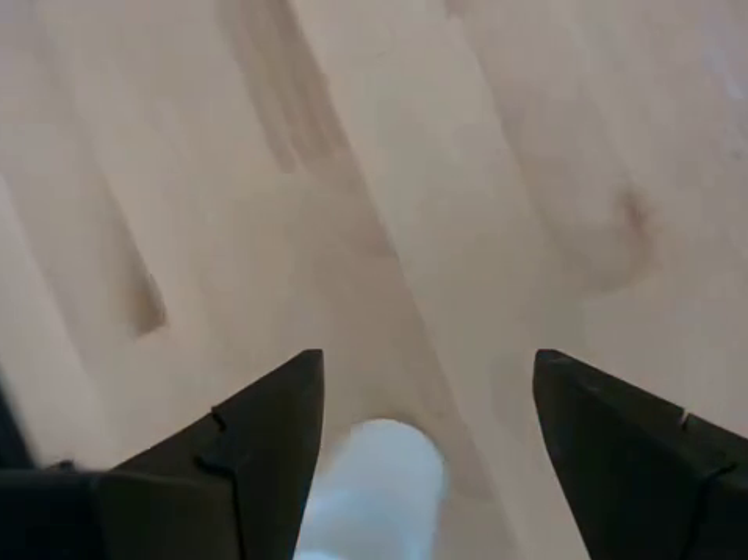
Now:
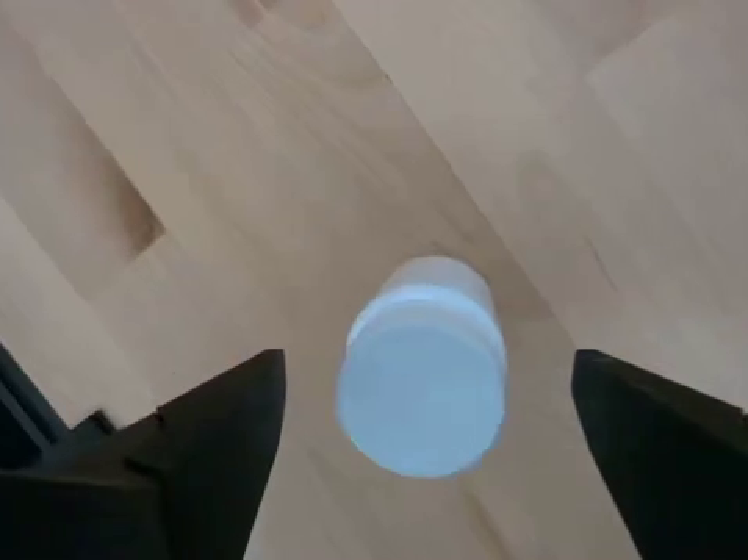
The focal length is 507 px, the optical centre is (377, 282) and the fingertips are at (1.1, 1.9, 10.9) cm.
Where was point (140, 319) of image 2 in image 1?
[128, 390]
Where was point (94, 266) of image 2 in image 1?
[101, 335]
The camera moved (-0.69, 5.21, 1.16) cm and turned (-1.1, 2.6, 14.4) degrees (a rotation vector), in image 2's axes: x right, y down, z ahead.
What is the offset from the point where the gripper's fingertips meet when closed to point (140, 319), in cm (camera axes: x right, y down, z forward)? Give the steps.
Match in image 1: (128, 390)
Lens distortion: small
Without the rotation = (128, 390) rotated by (1.1, -2.6, -14.4) degrees = (135, 445)
Disparity in y = 445 - 319 = 126 px
Pixels from centre = 445 - 282 = 163 px
Depth = (focal length · move down - pixels from centre · move ahead) / disparity = (507 · 5.21 - 163 · 1.16) / 126 = (2641.47 - 189.08) / 126 = 2452.39 / 126 = 19.5 cm
Right of the camera = (x - centre x) · depth / focal length = (140 - 377) · 19.5 / 507 = -9.1 cm
Down from the camera = (y - centre y) · depth / focal length = (319 - 282) · 19.5 / 507 = 1.4 cm
Offset = (right, down, depth) - fingertips = (-9.1, 1.4, 19.5) - (1.1, 1.9, 10.9) = (-10.2, -0.5, 8.6) cm
Between the fingers? no
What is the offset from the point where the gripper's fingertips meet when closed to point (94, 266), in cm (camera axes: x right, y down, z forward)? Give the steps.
Match in image 1: (101, 335)
Lens distortion: small
Without the rotation = (101, 335) rotated by (1.1, -2.6, -14.4) degrees = (93, 398)
Disparity in y = 398 - 266 = 132 px
Pixels from centre = 398 - 282 = 116 px
Depth = (focal length · move down - pixels from centre · move ahead) / disparity = (507 · 5.21 - 116 · 1.16) / 132 = (2641.47 - 134.56) / 132 = 2506.91 / 132 = 19.0 cm
Right of the camera = (x - centre x) · depth / focal length = (94 - 377) · 19.0 / 507 = -10.6 cm
Down from the camera = (y - centre y) · depth / focal length = (266 - 282) · 19.0 / 507 = -0.6 cm
Offset = (right, down, depth) - fingertips = (-10.6, -0.6, 19.0) - (1.1, 1.9, 10.9) = (-11.7, -2.5, 8.1) cm
Between the fingers? no
